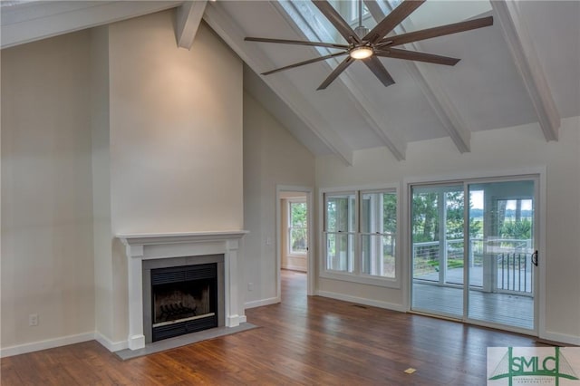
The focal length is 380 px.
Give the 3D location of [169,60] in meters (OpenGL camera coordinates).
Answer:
(-1.52, 1.69, -4.85)

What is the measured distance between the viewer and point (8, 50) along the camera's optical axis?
14.0 ft

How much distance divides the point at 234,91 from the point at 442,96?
2.83 meters

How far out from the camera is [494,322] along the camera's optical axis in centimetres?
518

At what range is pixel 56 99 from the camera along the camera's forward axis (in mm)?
4602

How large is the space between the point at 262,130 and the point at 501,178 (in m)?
3.74

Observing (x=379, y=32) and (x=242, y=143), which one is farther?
(x=242, y=143)

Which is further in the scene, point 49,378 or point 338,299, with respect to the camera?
point 338,299

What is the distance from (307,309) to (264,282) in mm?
872

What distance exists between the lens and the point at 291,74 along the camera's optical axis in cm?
566

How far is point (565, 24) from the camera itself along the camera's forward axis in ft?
12.0

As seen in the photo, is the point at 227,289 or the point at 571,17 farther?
the point at 227,289

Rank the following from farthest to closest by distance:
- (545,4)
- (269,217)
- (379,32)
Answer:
(269,217), (545,4), (379,32)

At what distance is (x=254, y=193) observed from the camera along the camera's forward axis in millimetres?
6461

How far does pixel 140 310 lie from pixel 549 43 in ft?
17.4

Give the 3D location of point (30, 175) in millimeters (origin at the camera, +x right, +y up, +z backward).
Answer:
(-2985, 203, -4395)

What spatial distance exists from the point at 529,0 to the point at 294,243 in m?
8.36

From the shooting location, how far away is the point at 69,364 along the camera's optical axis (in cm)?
399

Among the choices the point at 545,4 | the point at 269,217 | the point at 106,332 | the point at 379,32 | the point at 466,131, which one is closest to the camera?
the point at 379,32

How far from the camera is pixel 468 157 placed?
5.43 m

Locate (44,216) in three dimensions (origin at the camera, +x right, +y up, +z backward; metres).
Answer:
(-2.87, -0.27, -4.48)

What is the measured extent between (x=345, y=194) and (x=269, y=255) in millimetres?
1792

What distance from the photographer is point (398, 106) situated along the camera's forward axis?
5.48 meters
